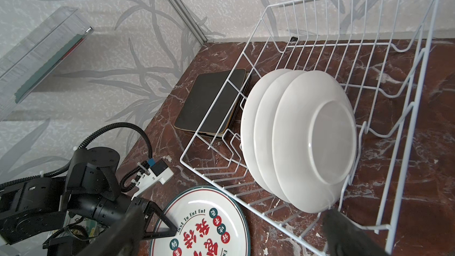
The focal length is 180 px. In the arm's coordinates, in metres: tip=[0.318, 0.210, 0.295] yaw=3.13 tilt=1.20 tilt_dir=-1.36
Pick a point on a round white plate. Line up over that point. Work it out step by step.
Round white plate: pixel (209, 246)
Going straight down, the gripper lands at: (316, 249)
Offset right in the image ≈ -0.202 m
Offset up in the image ≈ 0.011 m
Image right, in the arm's axes = (cos(yaw), sin(yaw)) = (cos(3.13), sin(3.13)) = (-1.000, 0.012)
Image up, in the arm's axes = (-sin(yaw), cos(yaw)) = (-0.012, -1.000)
Move = offset right × image right + offset up × image up = -0.202 × (-1.000, 0.012) + 0.011 × (-0.012, -1.000) = (0.202, -0.013) m
Goal = tip + move = (0.318, 0.210) + (0.202, -0.013) = (0.520, 0.197) m
Distance to move = √(0.202² + (-0.013)²) = 0.202 m
Lined up before moving (within 0.02 m)? 0.202 ≥ 0.02, so no
